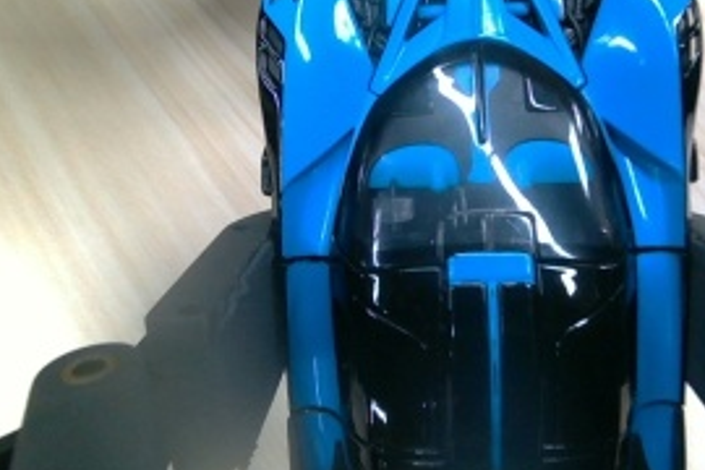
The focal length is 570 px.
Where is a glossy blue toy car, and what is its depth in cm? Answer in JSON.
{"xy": [479, 27], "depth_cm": 7.5}
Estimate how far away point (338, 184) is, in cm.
7.6
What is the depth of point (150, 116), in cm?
19.5
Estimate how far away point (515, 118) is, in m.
0.07
